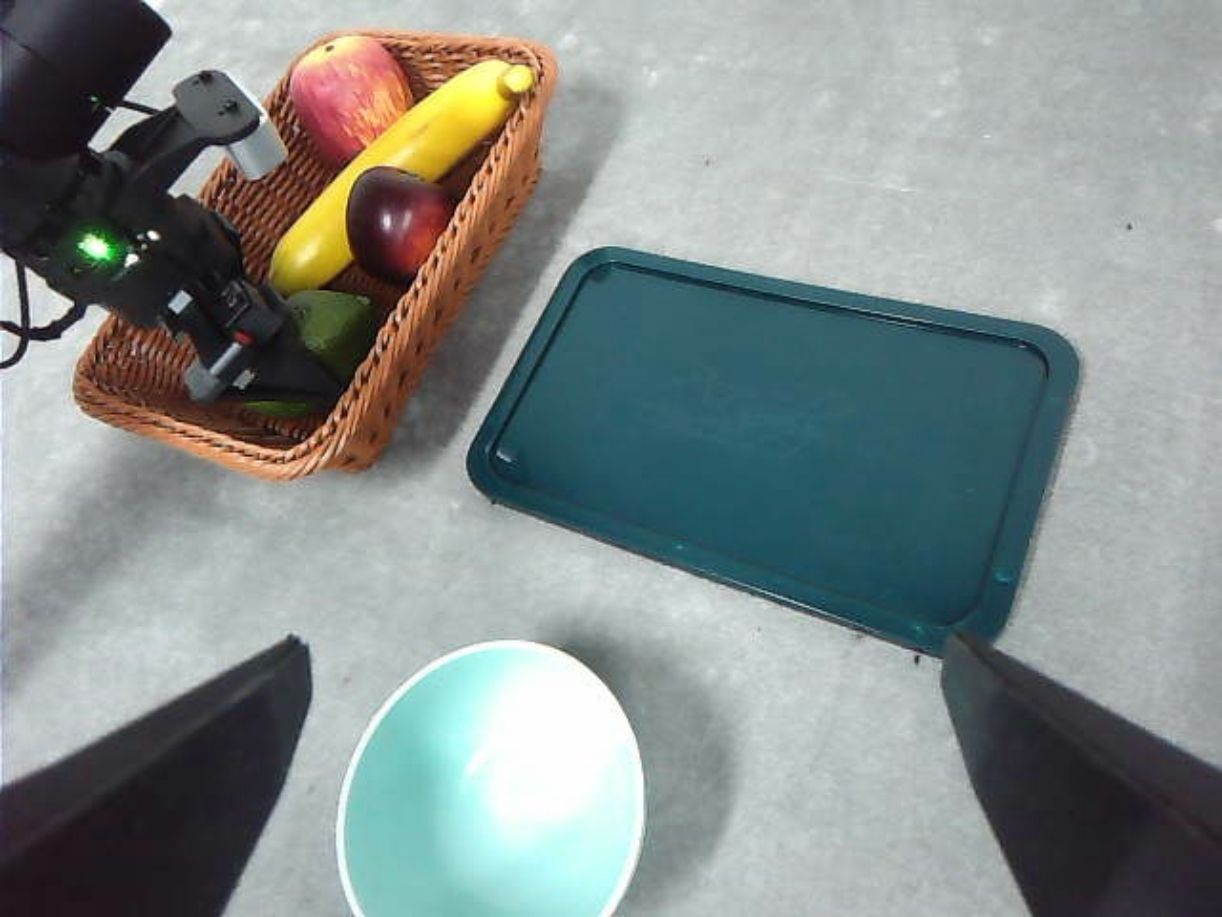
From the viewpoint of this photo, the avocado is 18 inches away.
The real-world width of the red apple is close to 3 inches.
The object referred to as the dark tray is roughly 11 inches long.
